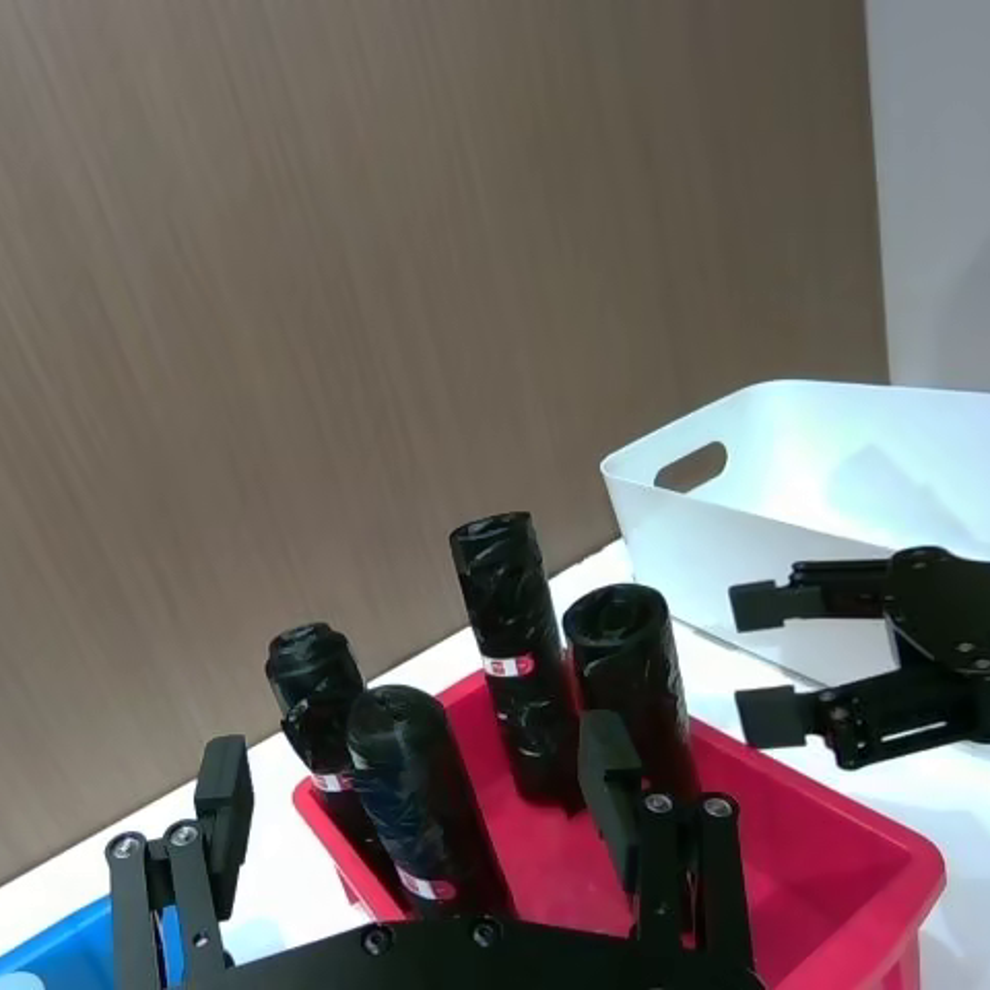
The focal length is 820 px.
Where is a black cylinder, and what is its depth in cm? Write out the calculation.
Position in the image: (411, 778)
Opposite edges: (376, 826), (473, 790)
Size in the image = √((473 − 376)² + (826 − 790)²) = 103 px
Real size ≈ 4.0 cm
Depth = focal length × real size / size in the image = 820 × 4.0 / 103 = 31.8 cm
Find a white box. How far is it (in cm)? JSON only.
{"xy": [838, 473], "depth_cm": 63.0}
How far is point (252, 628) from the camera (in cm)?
58.7
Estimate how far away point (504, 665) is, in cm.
43.4
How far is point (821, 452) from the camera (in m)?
0.637
